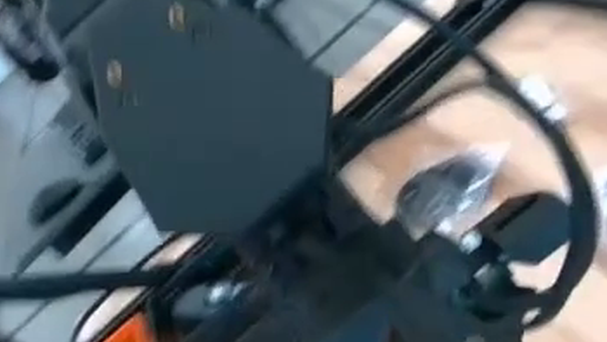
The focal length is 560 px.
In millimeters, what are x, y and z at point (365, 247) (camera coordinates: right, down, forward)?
(21, 26, 189)

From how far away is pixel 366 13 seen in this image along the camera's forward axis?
302.8cm

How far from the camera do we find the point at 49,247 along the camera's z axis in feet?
3.080

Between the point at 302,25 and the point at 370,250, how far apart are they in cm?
336.2

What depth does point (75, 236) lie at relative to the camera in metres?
0.962

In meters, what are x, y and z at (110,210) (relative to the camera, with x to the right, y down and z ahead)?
(-0.345, 0.072, 0.989)

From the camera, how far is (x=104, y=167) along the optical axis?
0.998 meters

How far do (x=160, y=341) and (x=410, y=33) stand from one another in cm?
52.4

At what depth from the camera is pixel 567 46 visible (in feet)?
1.941

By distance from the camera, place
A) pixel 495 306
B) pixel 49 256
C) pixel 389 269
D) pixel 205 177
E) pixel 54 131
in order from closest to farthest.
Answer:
1. pixel 205 177
2. pixel 389 269
3. pixel 495 306
4. pixel 49 256
5. pixel 54 131

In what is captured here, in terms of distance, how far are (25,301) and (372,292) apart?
1.752ft

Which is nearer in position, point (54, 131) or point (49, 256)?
point (49, 256)

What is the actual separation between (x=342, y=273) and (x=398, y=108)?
1.711ft

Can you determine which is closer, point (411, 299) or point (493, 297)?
point (411, 299)

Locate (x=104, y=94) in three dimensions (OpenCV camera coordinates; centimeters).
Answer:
(-5.6, -2.1, 16.1)

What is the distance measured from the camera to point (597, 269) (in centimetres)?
40.1

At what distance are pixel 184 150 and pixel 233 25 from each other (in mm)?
38

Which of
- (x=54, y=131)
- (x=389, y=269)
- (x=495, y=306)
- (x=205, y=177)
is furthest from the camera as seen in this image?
(x=54, y=131)

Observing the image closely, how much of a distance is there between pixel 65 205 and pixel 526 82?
761mm

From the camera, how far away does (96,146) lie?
103.7 cm

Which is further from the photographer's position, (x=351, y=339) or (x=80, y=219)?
(x=80, y=219)

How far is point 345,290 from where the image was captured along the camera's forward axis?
179 mm

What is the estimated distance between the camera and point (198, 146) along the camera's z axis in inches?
6.24
